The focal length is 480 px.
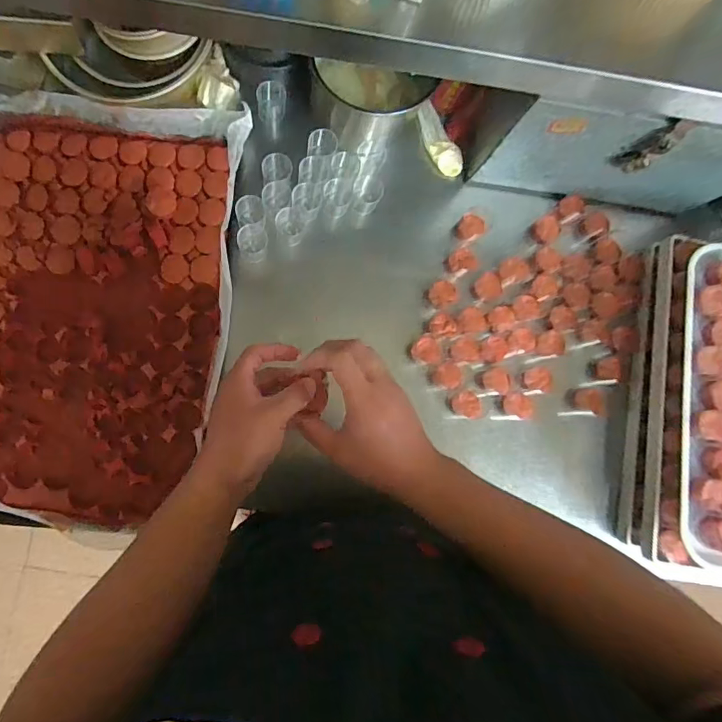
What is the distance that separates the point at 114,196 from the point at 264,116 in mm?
274

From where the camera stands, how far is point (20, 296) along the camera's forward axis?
0.627 metres

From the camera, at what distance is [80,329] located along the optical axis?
64.4 centimetres

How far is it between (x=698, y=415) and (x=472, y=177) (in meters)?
0.445

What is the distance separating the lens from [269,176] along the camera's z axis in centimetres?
71.4

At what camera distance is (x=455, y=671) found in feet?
0.980

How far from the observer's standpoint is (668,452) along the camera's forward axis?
2.308 ft

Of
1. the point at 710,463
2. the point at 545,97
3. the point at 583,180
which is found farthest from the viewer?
the point at 583,180

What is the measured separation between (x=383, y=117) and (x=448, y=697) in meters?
0.720

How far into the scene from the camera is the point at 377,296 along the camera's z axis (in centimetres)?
76.9

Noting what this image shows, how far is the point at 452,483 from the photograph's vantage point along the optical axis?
432 mm

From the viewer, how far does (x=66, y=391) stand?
63.2 cm

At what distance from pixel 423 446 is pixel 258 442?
14.2 cm

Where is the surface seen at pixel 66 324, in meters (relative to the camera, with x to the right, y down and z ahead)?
(-0.429, -0.053, 0.641)

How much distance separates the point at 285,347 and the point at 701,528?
0.561 m

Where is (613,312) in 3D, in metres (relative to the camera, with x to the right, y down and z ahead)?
(0.364, -0.077, 0.780)

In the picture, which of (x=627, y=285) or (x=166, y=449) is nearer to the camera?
(x=166, y=449)

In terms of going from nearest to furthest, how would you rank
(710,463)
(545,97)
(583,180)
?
(545,97) < (710,463) < (583,180)

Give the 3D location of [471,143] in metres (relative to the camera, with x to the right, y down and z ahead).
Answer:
(0.167, -0.349, 0.785)

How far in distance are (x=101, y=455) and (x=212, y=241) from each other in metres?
0.345

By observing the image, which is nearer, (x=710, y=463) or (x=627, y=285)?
(x=710, y=463)

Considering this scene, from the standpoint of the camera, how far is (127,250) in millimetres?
661

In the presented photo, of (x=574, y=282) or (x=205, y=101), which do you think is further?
(x=574, y=282)
